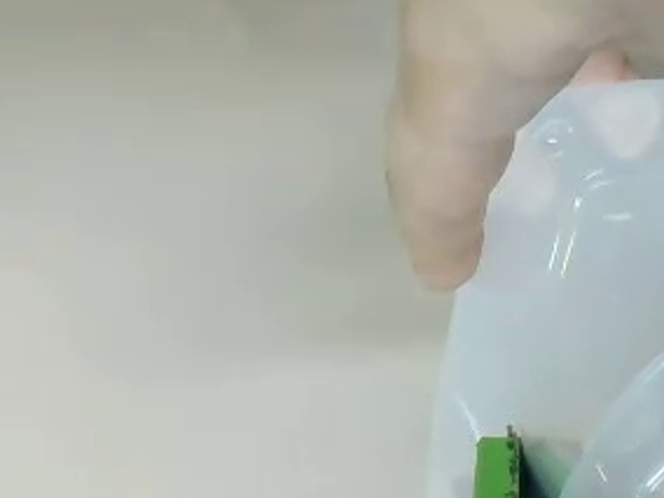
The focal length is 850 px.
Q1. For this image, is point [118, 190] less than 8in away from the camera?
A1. no

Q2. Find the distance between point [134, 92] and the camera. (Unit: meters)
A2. 0.301

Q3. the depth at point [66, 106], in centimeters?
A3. 29.8

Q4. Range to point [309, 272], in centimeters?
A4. 36.1

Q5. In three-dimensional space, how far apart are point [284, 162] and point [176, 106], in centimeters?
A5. 4.9

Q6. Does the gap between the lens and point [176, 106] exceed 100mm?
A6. yes

